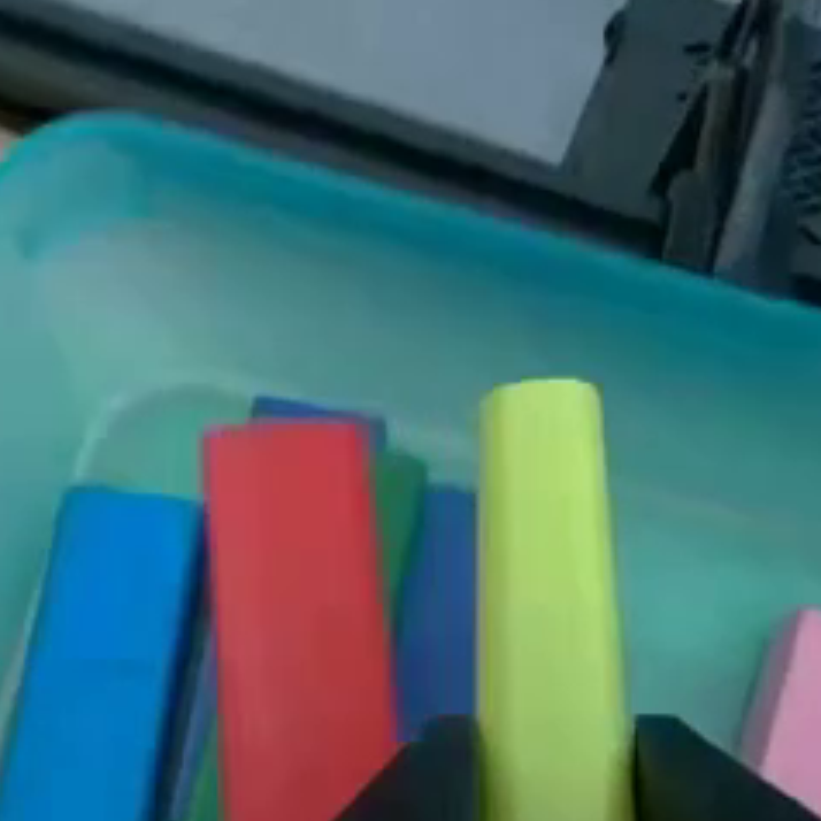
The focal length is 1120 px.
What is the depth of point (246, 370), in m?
0.215
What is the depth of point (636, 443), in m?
0.218
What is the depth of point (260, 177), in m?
0.157
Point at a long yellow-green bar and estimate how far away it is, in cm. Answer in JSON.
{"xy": [539, 564], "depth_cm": 11.0}
